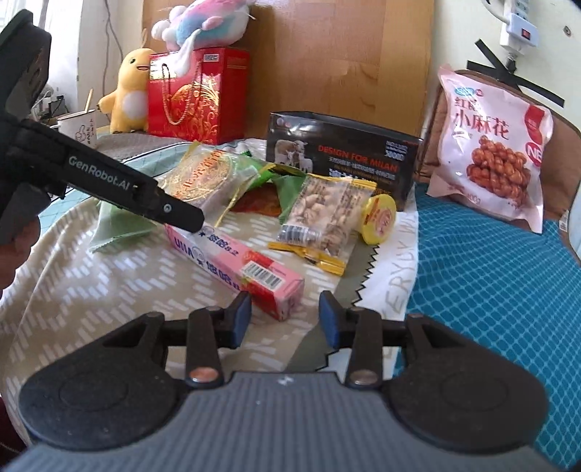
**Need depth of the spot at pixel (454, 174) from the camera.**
33.6 cm

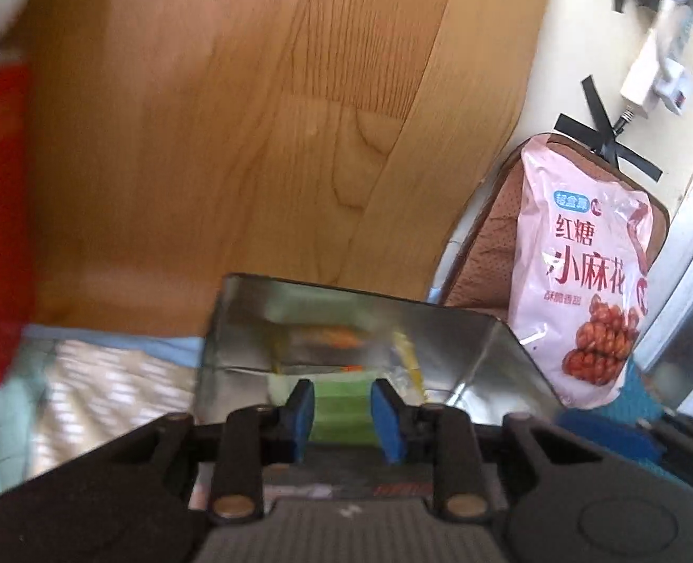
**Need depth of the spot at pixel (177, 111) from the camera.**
22.4 cm

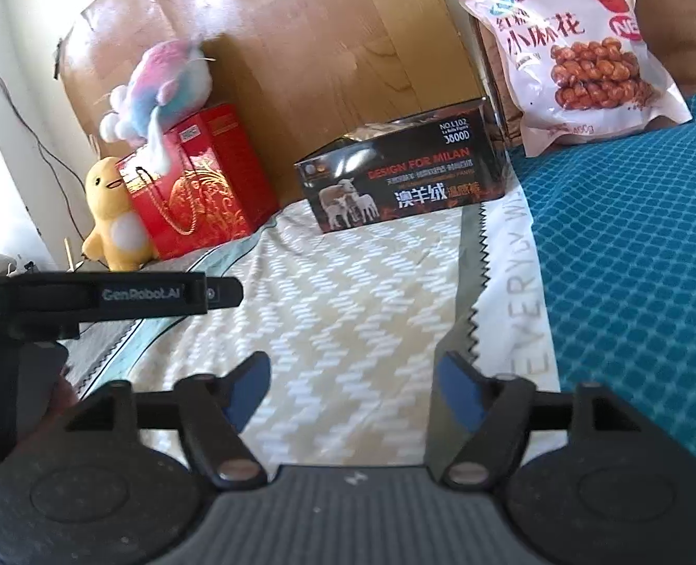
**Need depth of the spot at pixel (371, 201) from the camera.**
37.9 cm

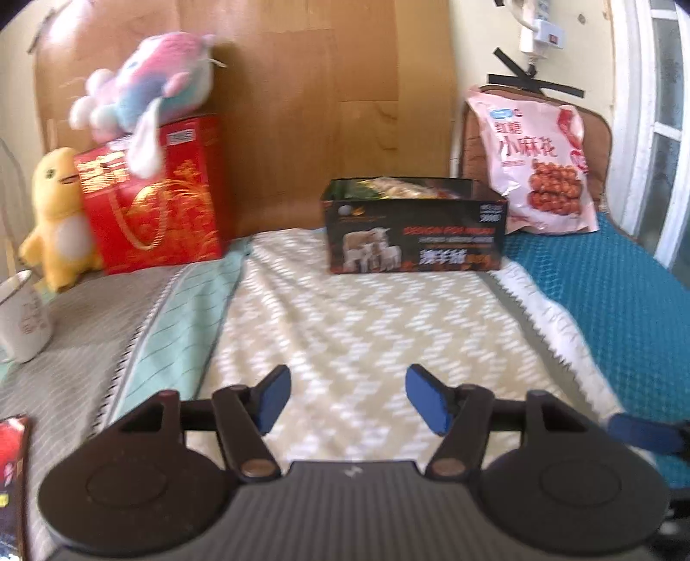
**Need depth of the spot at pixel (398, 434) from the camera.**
18.7 cm

